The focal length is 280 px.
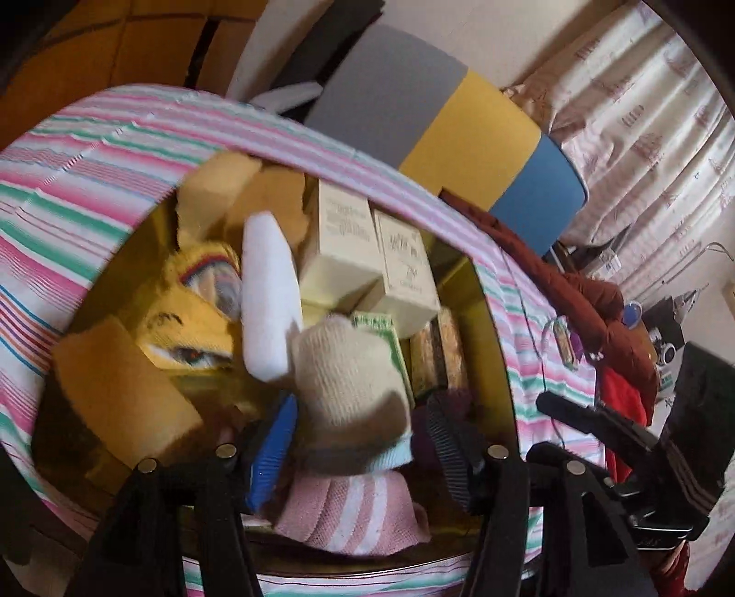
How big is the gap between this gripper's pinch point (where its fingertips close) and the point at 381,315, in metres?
0.08

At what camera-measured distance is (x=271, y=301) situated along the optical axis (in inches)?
5.27

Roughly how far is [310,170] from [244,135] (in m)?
0.12

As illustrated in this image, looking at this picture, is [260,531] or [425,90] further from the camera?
[425,90]

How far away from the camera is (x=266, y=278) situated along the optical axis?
0.14 meters

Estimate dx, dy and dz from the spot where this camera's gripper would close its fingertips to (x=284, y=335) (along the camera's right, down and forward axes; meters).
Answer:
(-0.037, -0.028, 0.001)

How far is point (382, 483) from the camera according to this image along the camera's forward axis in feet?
0.41

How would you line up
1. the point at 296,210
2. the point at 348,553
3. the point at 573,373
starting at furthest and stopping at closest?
the point at 573,373 > the point at 296,210 > the point at 348,553

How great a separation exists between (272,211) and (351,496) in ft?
0.58

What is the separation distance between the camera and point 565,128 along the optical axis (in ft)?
2.38

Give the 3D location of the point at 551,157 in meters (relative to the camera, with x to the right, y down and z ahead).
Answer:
(0.736, -0.635, 0.781)

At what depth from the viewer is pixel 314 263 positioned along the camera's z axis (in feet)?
0.59

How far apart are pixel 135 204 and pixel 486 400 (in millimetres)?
345

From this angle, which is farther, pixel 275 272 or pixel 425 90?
pixel 425 90

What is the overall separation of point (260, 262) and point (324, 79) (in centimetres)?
98.9

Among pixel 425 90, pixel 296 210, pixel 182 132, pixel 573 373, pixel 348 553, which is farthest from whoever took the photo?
pixel 425 90

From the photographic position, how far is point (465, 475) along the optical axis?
70 millimetres

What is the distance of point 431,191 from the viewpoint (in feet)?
3.00

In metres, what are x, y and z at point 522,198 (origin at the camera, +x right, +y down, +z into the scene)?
(0.621, -0.472, 0.890)

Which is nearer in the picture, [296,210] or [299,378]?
[299,378]

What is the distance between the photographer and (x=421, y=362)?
0.21m

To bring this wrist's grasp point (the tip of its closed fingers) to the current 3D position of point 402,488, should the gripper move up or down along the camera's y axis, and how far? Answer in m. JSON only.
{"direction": "down", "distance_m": 0.054}

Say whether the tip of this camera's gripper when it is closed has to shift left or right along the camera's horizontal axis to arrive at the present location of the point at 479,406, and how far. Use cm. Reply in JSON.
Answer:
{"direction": "right", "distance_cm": 9.7}

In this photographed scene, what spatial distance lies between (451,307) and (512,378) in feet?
0.40

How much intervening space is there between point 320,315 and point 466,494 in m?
0.17

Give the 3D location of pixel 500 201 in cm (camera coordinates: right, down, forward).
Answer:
(52.3, -45.1, 90.9)

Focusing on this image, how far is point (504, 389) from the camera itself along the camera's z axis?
0.20 meters
